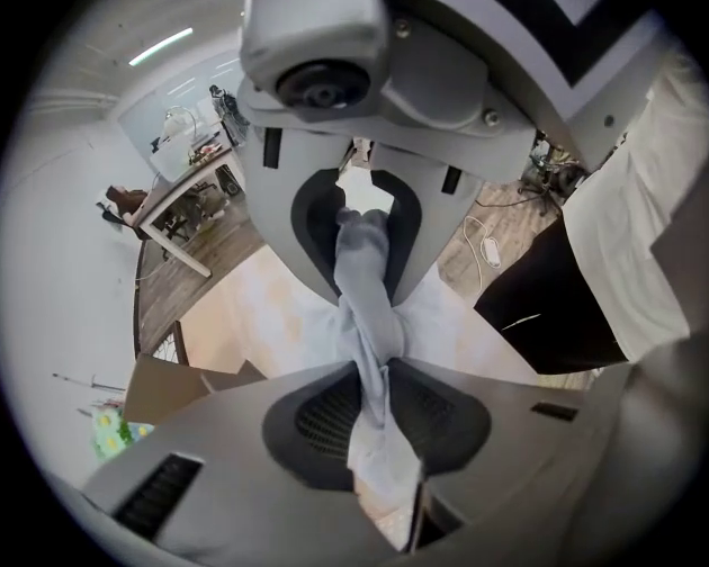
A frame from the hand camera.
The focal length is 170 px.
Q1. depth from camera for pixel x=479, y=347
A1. Approx. 0.187 m.

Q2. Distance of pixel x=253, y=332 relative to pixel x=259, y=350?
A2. Approx. 0.029 m.

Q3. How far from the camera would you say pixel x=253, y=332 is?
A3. Approx. 0.232 m.

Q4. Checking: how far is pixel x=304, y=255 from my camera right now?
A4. Approx. 0.104 m.

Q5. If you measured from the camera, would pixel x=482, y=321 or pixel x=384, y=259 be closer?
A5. Pixel x=384, y=259.

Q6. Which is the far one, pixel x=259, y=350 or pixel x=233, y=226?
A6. Pixel x=233, y=226.

